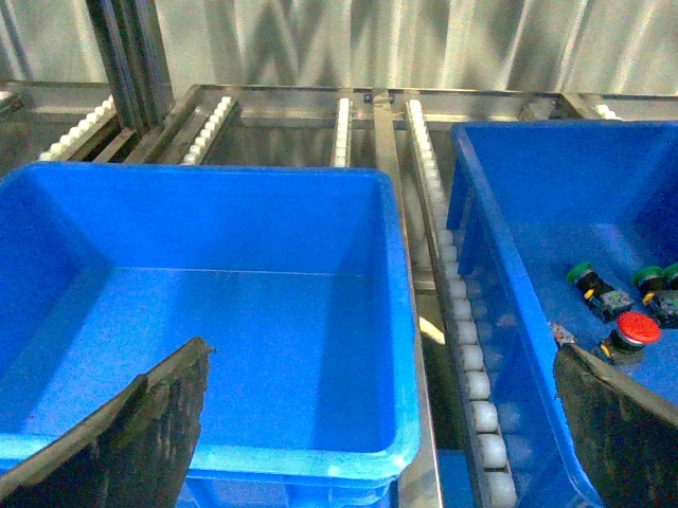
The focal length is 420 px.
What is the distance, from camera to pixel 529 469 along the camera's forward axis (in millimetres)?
353

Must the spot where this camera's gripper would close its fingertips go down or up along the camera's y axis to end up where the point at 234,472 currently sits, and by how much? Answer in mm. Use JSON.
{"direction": "down", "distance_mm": 95}

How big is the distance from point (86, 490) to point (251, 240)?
1.625ft

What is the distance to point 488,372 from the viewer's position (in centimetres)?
45.2

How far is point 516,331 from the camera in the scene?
383mm

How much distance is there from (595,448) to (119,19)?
1015 mm

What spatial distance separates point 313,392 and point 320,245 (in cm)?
18.8

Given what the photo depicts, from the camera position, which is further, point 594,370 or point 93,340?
point 93,340

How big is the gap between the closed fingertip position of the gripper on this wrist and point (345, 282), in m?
0.47

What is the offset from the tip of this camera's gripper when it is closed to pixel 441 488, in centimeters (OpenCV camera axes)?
(8.0, 17.6, 26.0)

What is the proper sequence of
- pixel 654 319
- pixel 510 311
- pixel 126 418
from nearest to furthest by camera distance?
pixel 126 418 → pixel 510 311 → pixel 654 319

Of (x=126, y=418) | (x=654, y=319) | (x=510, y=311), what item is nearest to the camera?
(x=126, y=418)

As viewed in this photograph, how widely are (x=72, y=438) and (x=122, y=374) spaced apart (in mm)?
450

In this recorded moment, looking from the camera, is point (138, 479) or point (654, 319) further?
point (654, 319)

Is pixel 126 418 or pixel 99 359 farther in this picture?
pixel 99 359

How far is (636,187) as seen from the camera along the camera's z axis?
0.66 meters

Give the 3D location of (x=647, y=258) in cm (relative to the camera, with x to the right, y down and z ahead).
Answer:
(46.5, -0.2, 63.0)

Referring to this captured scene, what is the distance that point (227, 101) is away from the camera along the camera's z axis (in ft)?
3.17

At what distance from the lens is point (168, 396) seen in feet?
0.27

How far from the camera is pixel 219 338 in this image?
499 millimetres

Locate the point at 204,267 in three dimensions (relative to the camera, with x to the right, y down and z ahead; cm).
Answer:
(-18.3, 1.0, 58.0)

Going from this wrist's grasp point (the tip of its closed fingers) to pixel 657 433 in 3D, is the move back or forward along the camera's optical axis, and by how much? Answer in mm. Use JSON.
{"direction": "back", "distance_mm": 30}

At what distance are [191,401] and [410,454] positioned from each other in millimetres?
177

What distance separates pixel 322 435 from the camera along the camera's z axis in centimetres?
41.0

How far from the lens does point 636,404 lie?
77mm

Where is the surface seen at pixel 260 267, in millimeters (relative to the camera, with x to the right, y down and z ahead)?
(-106, 10, 575)

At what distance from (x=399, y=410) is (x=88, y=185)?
0.46 metres
